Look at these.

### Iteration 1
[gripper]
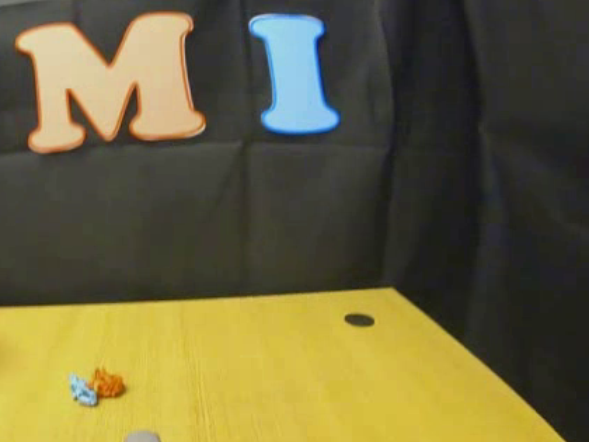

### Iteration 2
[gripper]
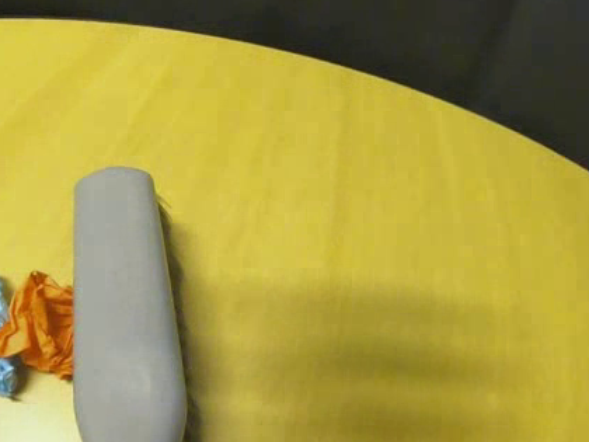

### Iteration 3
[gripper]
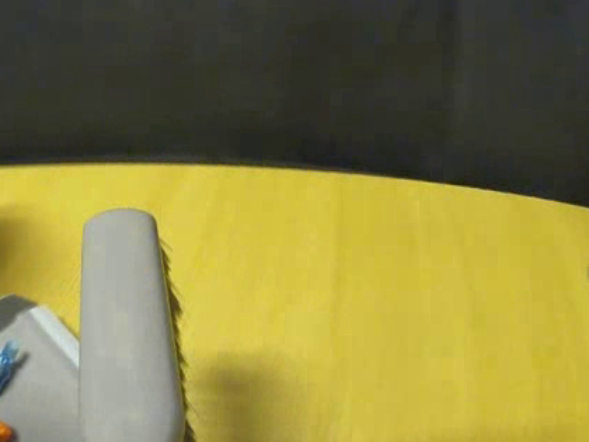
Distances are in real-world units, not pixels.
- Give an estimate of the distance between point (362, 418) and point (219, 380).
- 88 mm.
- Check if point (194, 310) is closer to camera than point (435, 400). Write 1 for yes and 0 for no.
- 0
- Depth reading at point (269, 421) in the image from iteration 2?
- 161 mm.
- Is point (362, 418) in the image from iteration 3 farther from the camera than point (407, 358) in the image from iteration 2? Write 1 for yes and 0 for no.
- 1
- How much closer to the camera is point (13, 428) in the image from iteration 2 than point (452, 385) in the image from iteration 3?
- 123 mm.
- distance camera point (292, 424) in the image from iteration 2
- 163 mm.
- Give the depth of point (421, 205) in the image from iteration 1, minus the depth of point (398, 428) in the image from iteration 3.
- 912 mm.
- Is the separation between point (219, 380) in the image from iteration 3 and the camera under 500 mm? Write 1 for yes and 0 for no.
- 1
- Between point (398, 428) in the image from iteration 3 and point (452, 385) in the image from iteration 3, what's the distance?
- 49 mm.
